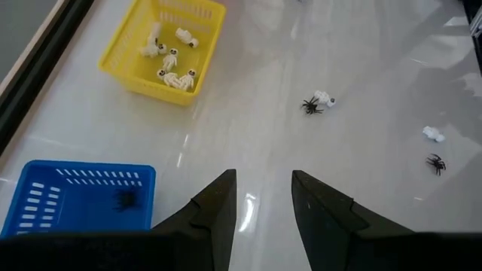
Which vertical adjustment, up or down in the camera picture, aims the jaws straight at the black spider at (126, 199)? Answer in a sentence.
To face the black spider at (126, 199) head-on, the arm should shift in its camera frame down.
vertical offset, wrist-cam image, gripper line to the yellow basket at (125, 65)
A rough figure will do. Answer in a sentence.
The TCP, moving up or down in the tool frame to center on the yellow basket at (125, 65), needs to go 4 cm up.
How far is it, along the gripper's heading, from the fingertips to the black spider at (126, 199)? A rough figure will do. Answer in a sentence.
The approach depth from the fingertips to the black spider at (126, 199) is about 13 cm.
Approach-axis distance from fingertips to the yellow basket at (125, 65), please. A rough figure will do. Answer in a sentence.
Along the gripper's pointing direction, the yellow basket at (125, 65) lies ahead of the fingertips by 23 cm.
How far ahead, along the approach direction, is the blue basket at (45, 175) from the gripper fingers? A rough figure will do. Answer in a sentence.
Along where the gripper points, the separation between its tips and the blue basket at (45, 175) is 11 cm.
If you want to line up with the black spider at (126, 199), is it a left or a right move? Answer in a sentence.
Relative to the end effector, the black spider at (126, 199) falls on the left.
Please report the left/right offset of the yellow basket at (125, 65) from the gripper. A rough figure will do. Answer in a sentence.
Measured sideways from the fingers, the position of the yellow basket at (125, 65) is 16 cm left.
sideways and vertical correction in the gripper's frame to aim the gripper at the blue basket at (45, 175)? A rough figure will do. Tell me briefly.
Go 20 cm left and 6 cm down.
